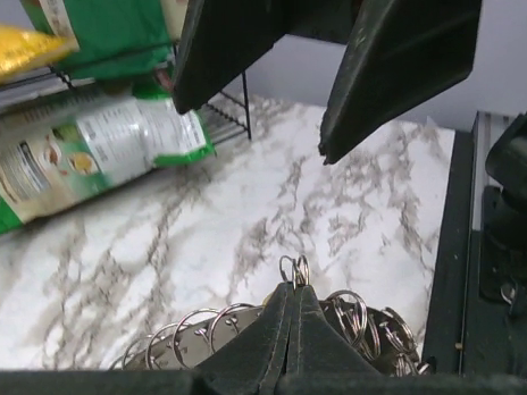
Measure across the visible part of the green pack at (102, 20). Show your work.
True size ≈ 13.5 cm
Edges: (31, 20), (164, 20)
Size in the image = 164 − 31 = 133 px
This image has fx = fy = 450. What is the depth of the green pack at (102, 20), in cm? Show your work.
Depth = focal length × true size ÷ size in the image = 450 × 13.5 ÷ 133 = 45.7 cm
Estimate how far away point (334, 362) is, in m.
0.083
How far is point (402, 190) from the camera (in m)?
0.595
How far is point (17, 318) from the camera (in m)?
0.428
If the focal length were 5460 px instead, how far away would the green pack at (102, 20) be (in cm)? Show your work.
Depth = focal length × true size ÷ size in the image = 5460 × 13.5 ÷ 133 = 554.2 cm
